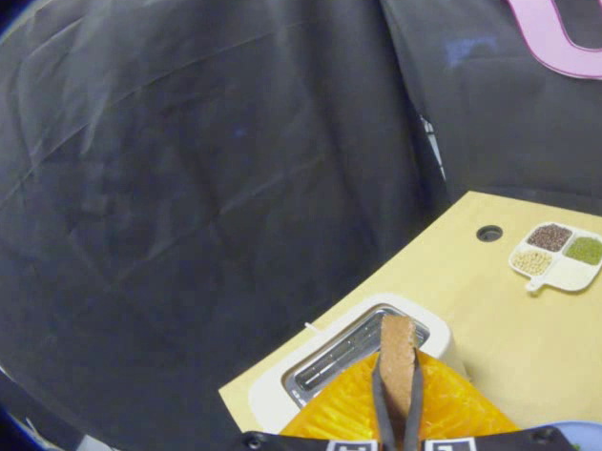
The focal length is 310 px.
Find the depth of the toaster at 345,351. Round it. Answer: ~0.28 metres.
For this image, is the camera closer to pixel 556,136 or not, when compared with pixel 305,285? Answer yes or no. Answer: Yes.
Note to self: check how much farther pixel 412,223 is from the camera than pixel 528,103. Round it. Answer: ~0.38 metres.
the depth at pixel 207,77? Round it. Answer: ~0.59 metres.
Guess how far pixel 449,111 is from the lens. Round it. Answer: ~0.66 metres.
